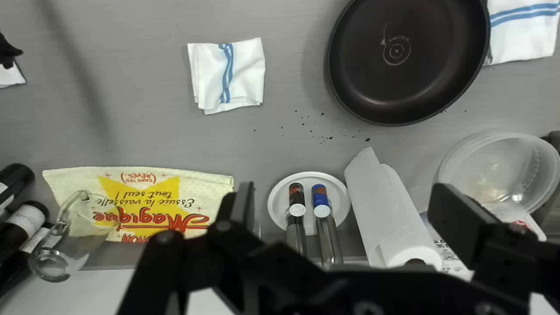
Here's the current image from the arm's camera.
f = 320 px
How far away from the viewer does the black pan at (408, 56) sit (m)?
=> 0.679
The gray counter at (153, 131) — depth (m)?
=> 0.797
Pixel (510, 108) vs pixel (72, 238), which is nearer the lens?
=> pixel (510, 108)
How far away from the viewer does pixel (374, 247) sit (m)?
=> 0.546
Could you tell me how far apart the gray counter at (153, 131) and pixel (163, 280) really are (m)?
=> 0.772
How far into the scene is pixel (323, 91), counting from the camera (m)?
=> 0.729
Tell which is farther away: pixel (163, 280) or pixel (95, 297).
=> pixel (95, 297)
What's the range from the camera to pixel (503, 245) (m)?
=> 0.105
